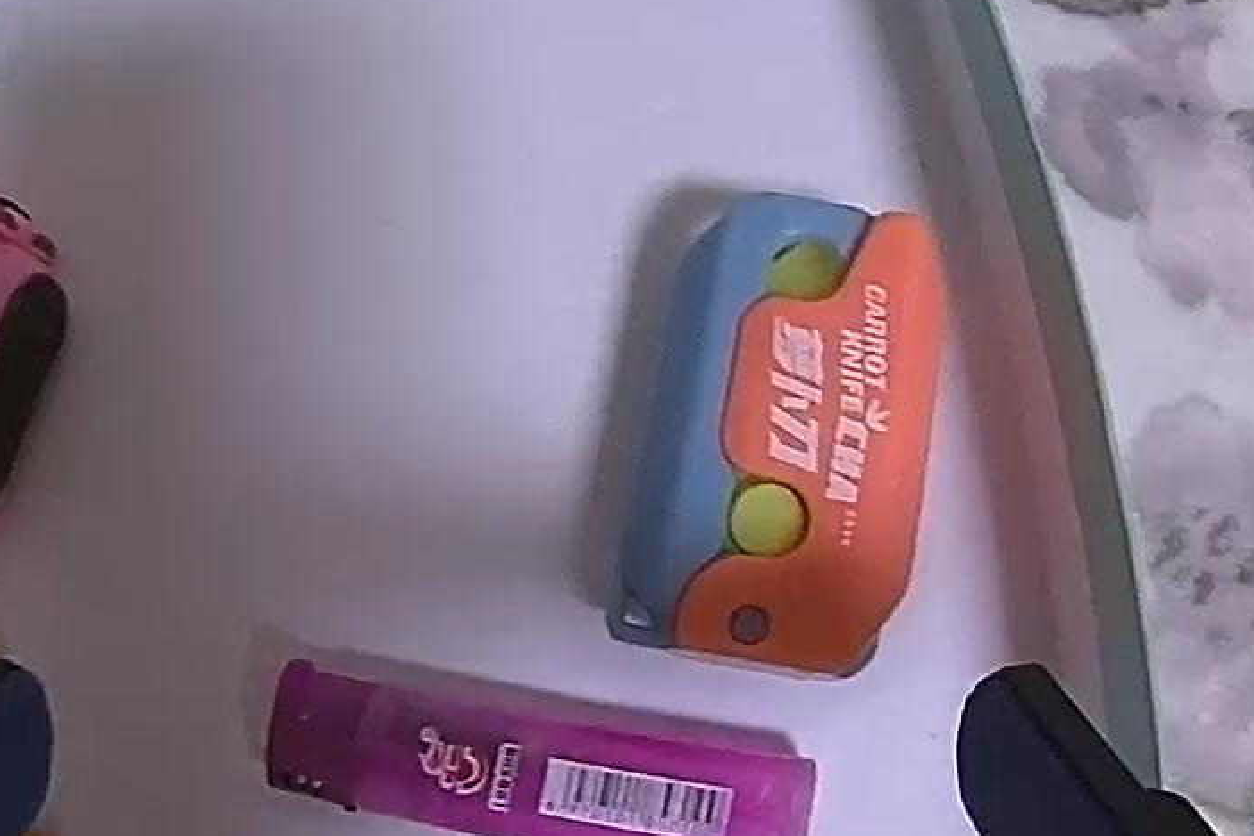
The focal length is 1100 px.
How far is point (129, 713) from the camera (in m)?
0.167
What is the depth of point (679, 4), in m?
0.196
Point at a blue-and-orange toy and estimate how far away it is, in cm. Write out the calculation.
Location: (788, 438)
Endpoints: (652, 406), (926, 455)
Apparent size = √((926 − 652)² + (455 − 406)²) = 278 px
Real size ≈ 4.0 cm
Depth = focal length × real size ÷ apparent size = 1100 × 4.0 ÷ 278 = 15.8 cm
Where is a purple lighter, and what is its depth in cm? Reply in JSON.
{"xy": [520, 776], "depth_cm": 14.6}
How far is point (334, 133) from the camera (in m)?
0.197
